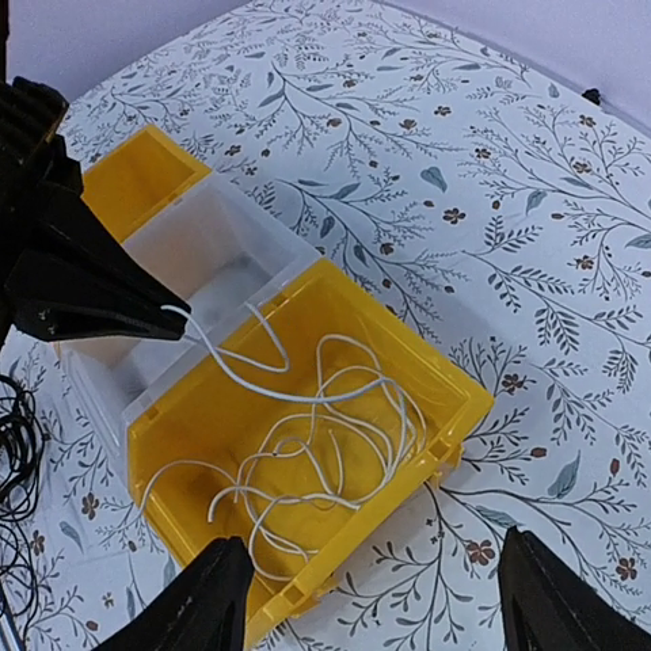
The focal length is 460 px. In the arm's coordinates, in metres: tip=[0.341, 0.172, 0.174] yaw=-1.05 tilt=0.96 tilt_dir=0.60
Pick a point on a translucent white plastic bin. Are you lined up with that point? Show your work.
Translucent white plastic bin: pixel (214, 247)
Where the gripper would land if lowered vertically: (404, 560)
Error right in the picture: about -0.129 m
Error up in the picture: about 0.215 m
Picture right, in the arm's axes = (cos(yaw), sin(yaw)) = (cos(-1.05), sin(-1.05)) = (0.498, -0.867)
Picture up, in the arm's axes = (-sin(yaw), cos(yaw)) = (0.867, 0.498)
Move = error right * picture right + error up * picture up = -0.129 * (0.498, -0.867) + 0.215 * (0.867, 0.498) = (0.122, 0.219) m
New position = tip + move = (0.341, 0.172) + (0.122, 0.219) = (0.463, 0.391) m
Distance to move = sqrt(0.122^2 + 0.219^2) = 0.251 m
Lined up (within 0.02 m)? 0.251 >= 0.02, so no
